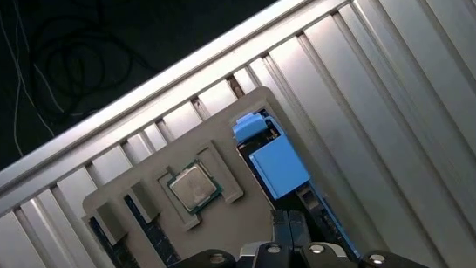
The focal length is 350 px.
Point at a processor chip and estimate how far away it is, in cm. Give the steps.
Location: (193, 187)
Edge pixels: (181, 171), (207, 203)
Size in the image = √((207 - 181)² + (203 - 171)²) = 41 px
Physical size ≈ 3.7 cm
Depth = focal length · physical size / size in the image = 350 · 3.7 / 41 = 31.6 cm
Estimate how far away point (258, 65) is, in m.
0.334
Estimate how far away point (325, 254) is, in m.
0.107
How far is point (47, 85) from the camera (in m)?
1.163
